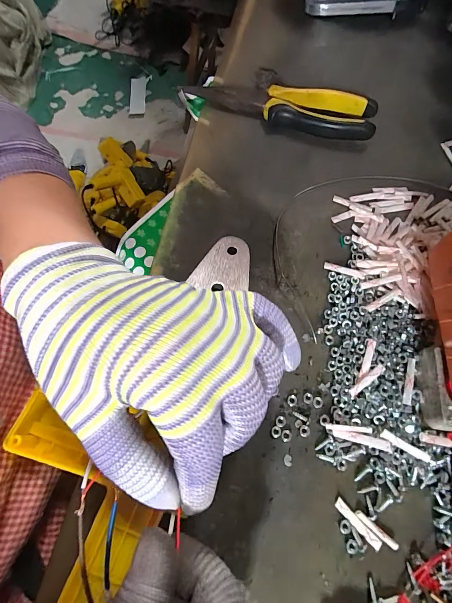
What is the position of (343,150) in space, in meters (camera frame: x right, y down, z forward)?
(0.116, -0.148, 0.285)

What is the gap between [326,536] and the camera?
19.7cm

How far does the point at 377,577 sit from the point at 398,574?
13mm

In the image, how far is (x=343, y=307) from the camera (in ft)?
0.77

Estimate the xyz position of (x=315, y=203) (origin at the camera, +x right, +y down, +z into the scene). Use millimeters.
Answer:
(82, -89, 268)

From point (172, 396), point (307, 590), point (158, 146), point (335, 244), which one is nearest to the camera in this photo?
point (172, 396)

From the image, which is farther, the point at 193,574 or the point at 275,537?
the point at 275,537

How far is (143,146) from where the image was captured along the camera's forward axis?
129.0cm

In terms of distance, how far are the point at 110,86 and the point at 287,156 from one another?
1422 mm

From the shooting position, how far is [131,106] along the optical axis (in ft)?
4.27

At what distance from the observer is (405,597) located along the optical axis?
0.18 metres

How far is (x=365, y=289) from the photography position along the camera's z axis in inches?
9.34

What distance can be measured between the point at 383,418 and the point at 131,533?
0.17 metres

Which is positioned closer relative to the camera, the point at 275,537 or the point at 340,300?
the point at 275,537

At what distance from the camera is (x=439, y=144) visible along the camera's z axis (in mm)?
281

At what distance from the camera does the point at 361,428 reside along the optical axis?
0.673 feet

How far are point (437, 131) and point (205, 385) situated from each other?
0.34m

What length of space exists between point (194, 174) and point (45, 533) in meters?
0.32

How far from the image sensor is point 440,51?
313mm

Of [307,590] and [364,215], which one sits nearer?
[307,590]

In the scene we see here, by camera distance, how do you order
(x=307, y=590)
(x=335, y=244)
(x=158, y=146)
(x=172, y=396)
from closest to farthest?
(x=172, y=396) < (x=307, y=590) < (x=335, y=244) < (x=158, y=146)

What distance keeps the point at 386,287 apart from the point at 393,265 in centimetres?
2.0

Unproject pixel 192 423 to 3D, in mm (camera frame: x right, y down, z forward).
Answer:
(-12, 46, 120)
